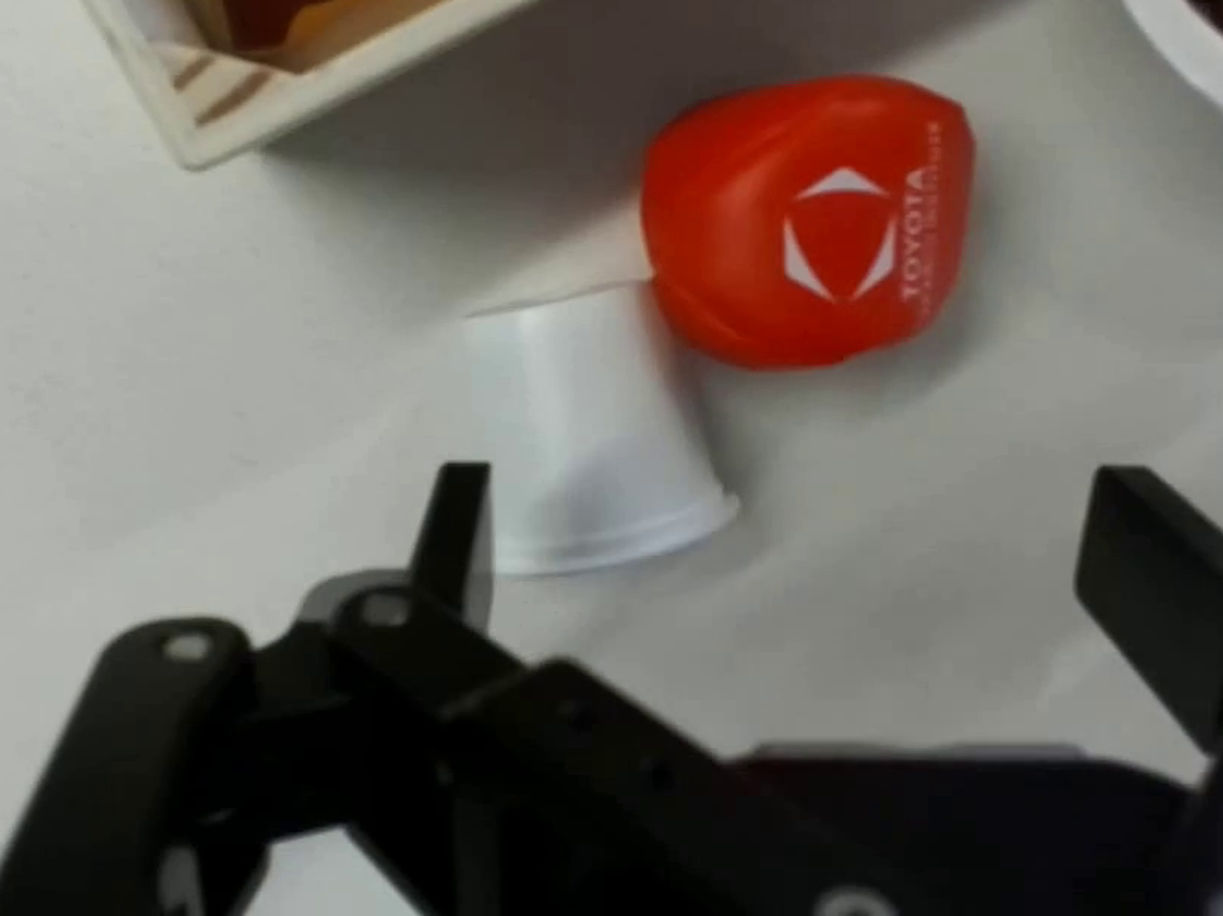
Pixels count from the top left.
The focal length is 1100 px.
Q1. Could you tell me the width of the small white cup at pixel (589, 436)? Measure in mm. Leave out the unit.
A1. 42

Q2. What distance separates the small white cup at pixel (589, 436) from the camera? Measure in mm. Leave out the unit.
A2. 211

